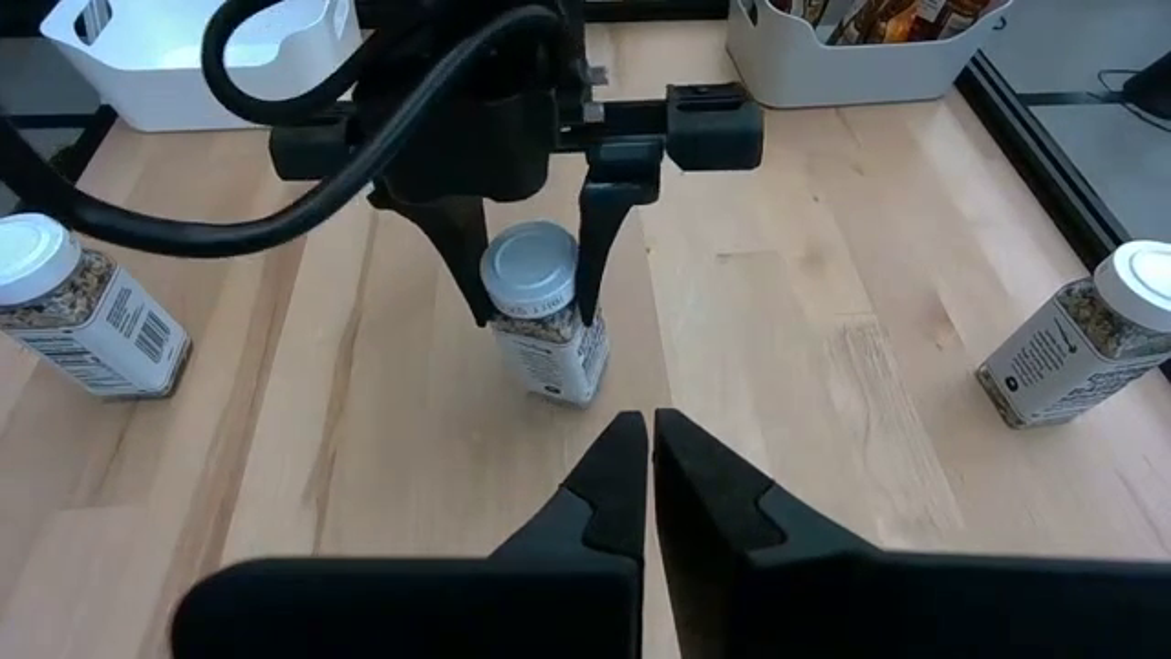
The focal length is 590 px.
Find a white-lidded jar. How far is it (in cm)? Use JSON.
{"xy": [555, 348], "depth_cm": 27.9}
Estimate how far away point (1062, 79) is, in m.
2.042
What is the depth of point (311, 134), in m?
0.213
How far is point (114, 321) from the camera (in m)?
0.290
